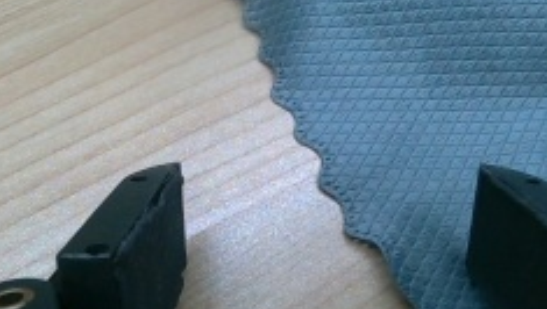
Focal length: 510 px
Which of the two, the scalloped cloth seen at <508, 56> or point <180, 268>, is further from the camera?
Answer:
The scalloped cloth seen at <508, 56>.
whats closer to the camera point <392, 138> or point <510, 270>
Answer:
Point <510, 270>.
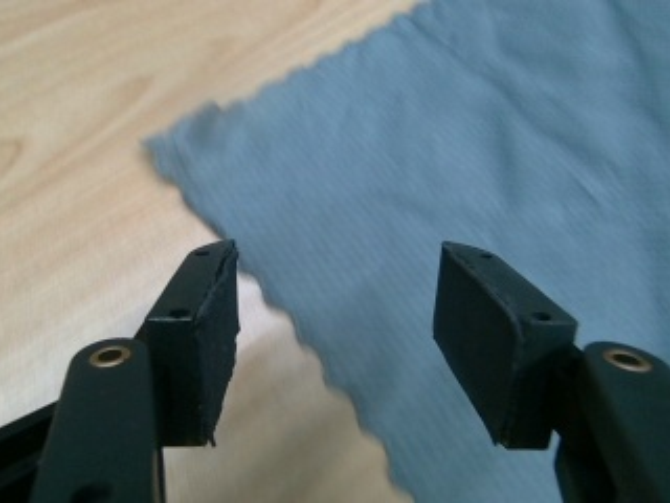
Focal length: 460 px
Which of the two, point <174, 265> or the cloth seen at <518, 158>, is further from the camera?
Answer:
The cloth seen at <518, 158>.
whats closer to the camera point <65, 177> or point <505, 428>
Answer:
Point <505, 428>.
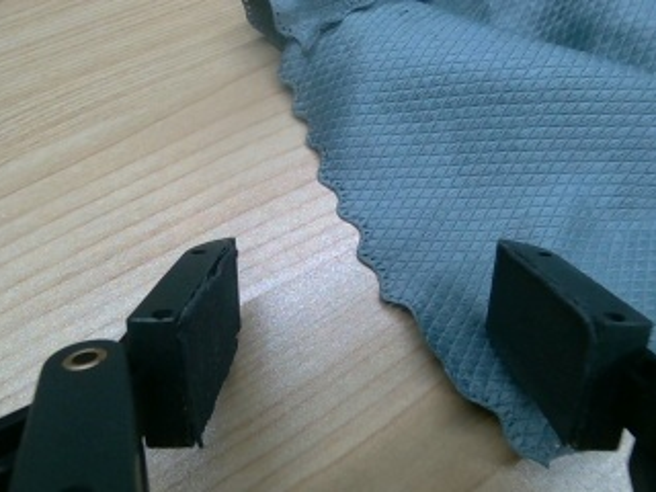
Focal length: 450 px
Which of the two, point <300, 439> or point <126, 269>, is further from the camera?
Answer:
Point <126, 269>.
